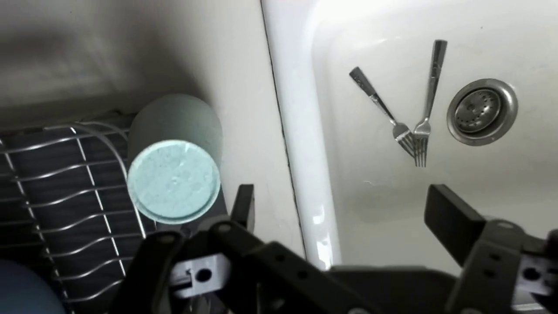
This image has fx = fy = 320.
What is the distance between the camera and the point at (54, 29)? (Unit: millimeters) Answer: 366 mm
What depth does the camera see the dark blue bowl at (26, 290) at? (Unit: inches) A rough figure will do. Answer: 14 in
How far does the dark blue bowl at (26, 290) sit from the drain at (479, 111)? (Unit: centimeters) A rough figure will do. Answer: 68 cm
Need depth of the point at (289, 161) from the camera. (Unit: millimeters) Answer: 393 mm
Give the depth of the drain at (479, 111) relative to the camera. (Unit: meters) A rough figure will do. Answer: 0.55 m
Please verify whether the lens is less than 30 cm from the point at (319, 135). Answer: Nope
